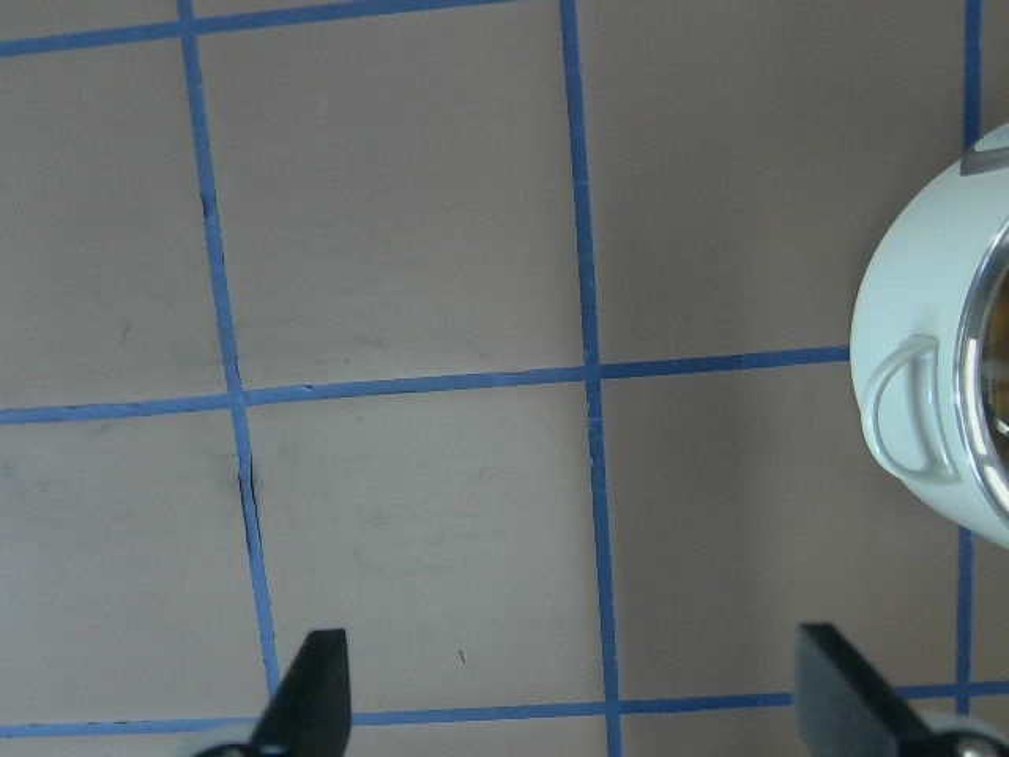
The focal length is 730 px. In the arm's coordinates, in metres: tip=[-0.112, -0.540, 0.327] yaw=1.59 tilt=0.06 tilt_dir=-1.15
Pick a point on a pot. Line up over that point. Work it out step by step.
Pot: pixel (930, 324)
Spot straight below the gripper: (556, 403)
Error right in the picture ~ 0.180 m
Error up in the picture ~ 0.058 m
Picture right, in the arm's axes = (cos(yaw), sin(yaw)) = (cos(1.59), sin(1.59)) = (-0.019, 1.000)
Picture up, in the arm's axes = (-sin(yaw), cos(yaw)) = (-1.000, -0.019)
Move = error right * picture right + error up * picture up = 0.180 * (-0.019, 1.000) + 0.058 * (-1.000, -0.019) = (-0.061, 0.179) m
Goal = tip + move = (-0.112, -0.540) + (-0.061, 0.179) = (-0.173, -0.361) m
Distance to move = sqrt((-0.061)**2 + 0.179**2) = 0.189 m
Lined up before moving (within 0.02 m)? 0.189 >= 0.02, so no
